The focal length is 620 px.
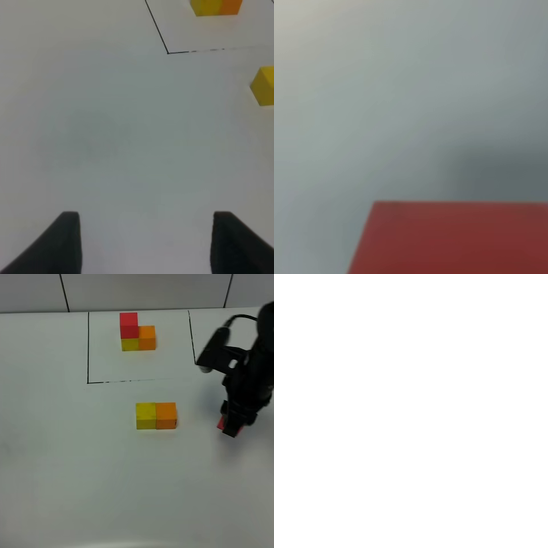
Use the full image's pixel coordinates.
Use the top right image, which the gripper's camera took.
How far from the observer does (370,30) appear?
0.19 meters

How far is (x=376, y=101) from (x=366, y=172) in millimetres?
23

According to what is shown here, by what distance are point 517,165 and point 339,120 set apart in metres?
0.06

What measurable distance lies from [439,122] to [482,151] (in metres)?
0.02

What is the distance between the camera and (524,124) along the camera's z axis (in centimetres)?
19.3

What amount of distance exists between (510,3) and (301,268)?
10.8cm

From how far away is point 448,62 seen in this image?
0.19 meters

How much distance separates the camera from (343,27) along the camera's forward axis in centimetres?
18.6

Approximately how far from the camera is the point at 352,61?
0.19 meters

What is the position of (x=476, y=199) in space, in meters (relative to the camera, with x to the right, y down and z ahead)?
(0.021, 0.020, 0.199)

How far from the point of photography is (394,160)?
0.643 ft

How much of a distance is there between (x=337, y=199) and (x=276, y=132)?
0.03m

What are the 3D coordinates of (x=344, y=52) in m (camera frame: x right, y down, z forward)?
(-0.020, -0.025, 0.187)

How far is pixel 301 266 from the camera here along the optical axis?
0.21 metres

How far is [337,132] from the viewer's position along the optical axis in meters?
0.19

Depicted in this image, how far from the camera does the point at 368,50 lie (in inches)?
7.37

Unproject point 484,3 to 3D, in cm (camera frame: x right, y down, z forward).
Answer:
(2.1, -3.9, 18.3)

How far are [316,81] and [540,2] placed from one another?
70mm
